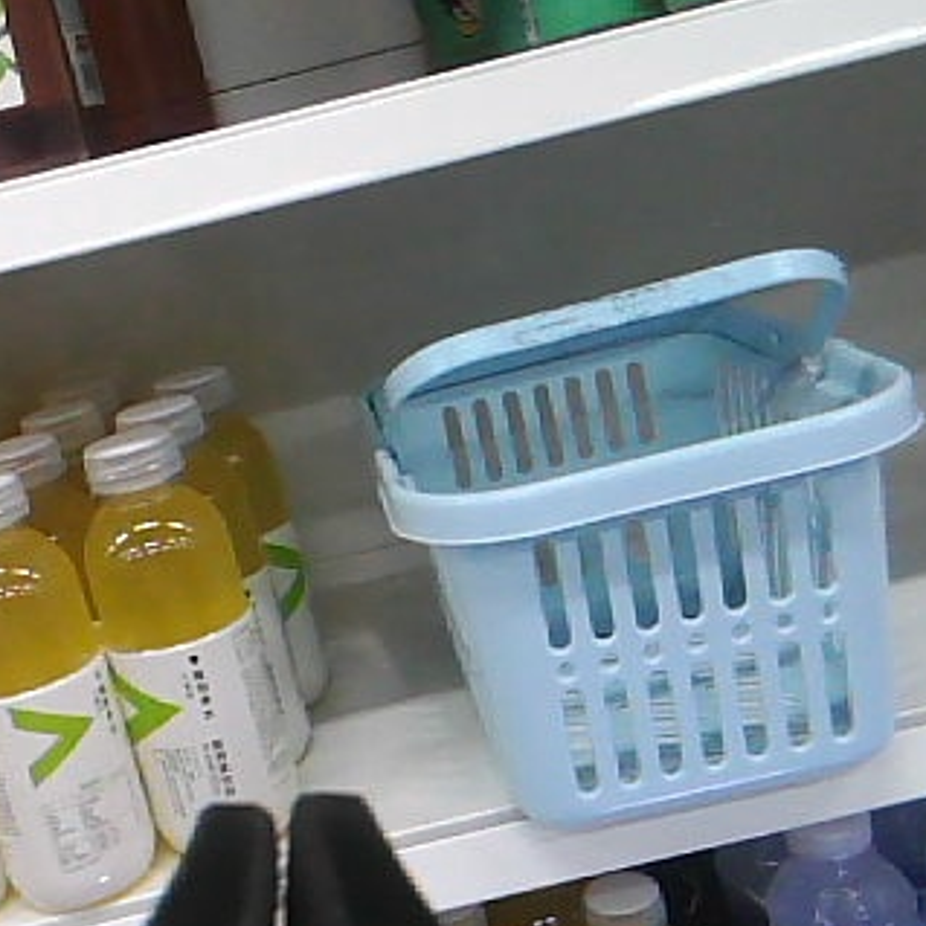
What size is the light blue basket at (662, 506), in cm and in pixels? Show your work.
True size ≈ 19.6 cm
Opposite edges: (609, 301), (736, 789)
Size in the image = √((736 − 609)² + (789 − 301)²) = 504 px
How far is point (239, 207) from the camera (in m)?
0.514
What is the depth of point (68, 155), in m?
0.571
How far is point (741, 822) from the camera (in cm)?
58.5
